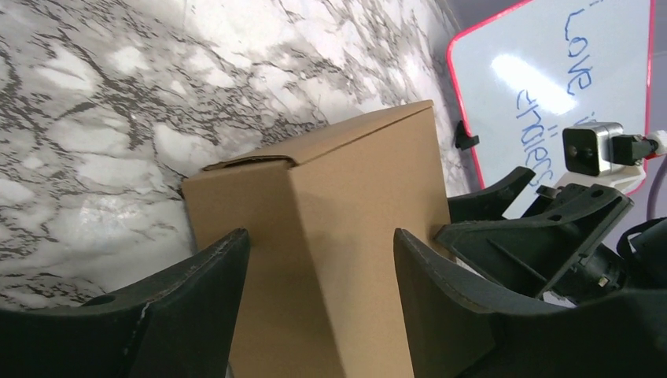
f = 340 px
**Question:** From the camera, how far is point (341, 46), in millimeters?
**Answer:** 286 millimeters.

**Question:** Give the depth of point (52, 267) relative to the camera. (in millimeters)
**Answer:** 123 millimeters.

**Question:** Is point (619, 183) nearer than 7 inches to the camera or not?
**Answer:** No.

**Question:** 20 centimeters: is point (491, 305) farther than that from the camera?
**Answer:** No.

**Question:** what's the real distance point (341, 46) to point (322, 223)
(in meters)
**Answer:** 0.194 meters.

